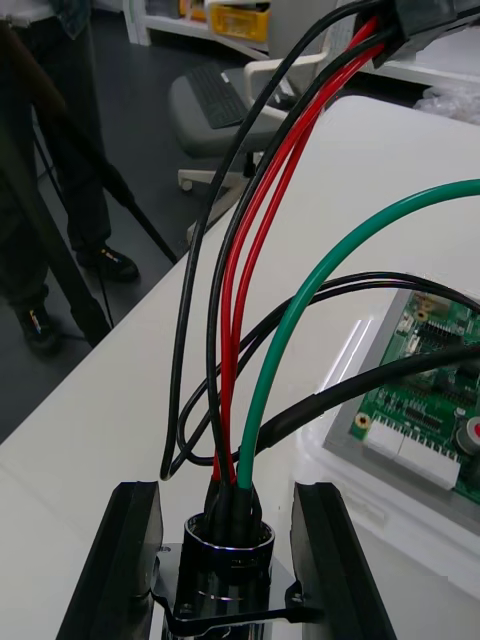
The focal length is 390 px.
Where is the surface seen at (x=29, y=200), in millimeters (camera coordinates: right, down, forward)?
(-312, -178, 588)

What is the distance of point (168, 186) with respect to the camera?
193.1 cm

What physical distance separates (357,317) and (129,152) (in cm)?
202.0

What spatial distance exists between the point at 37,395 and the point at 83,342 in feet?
0.697

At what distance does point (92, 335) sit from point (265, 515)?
0.511 meters

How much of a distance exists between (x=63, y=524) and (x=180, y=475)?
109 millimetres

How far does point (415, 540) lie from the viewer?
283mm

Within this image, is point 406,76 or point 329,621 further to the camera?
point 406,76

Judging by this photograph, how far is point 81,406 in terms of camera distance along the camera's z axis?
16.21 inches

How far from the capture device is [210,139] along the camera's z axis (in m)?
1.218

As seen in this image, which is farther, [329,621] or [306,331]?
[306,331]

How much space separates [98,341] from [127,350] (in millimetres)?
315

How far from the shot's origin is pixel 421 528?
10.24 inches

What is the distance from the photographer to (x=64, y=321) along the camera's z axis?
1.341 metres

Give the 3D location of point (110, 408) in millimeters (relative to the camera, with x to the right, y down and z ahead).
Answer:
(-132, 94, 409)

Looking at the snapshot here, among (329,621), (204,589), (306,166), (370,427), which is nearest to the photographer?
(329,621)

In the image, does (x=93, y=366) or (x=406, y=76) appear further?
(x=406, y=76)

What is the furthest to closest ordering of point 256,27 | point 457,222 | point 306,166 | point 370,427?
1. point 256,27
2. point 306,166
3. point 457,222
4. point 370,427

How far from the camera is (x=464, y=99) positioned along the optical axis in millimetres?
2013

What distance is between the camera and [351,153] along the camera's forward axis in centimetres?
68.6

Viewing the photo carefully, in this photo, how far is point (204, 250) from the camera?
54.7 cm

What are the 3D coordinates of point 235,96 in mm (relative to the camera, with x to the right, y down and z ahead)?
(-4, -766, 1342)

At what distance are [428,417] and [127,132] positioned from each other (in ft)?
8.031
